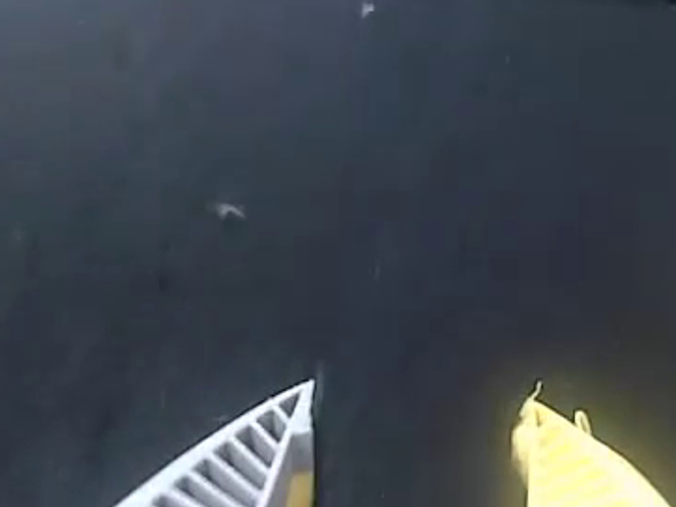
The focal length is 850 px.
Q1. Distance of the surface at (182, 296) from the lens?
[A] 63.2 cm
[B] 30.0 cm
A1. B

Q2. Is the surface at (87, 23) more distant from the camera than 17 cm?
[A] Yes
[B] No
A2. A

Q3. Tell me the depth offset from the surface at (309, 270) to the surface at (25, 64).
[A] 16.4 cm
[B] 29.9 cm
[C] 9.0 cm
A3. C

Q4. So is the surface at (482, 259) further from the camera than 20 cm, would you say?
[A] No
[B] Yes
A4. B

